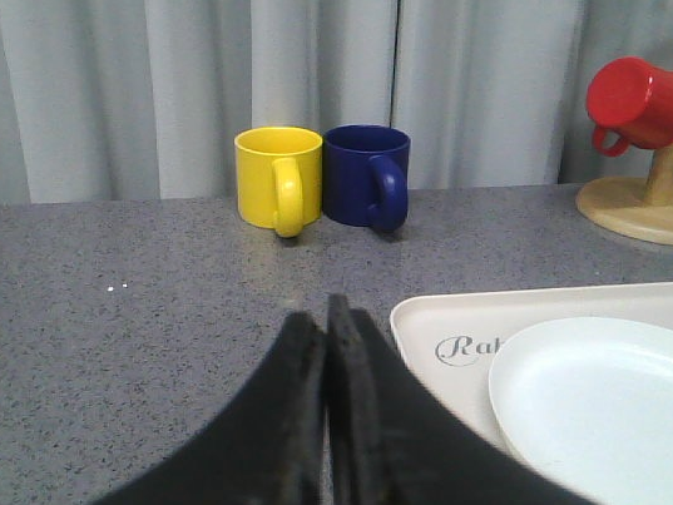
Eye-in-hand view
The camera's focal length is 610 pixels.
### Which is closer: the point at (x=498, y=65), the point at (x=59, y=376)?
point at (x=59, y=376)

### From where the camera is, is the point at (x=188, y=80) the more distant one compared to the point at (x=384, y=436)? Yes or no?
yes

### depth from camera for the point at (x=21, y=72)
Report lengths in cm. Round it. Digits only.
59

### So how far away from us is the point at (x=544, y=360) in this picture? Report lengths in cm. Round it. Digits only.
43

### What distance separates the point at (x=384, y=436) from the point at (x=498, y=65)? Report lengths in cm. Round it. Digits only.
64

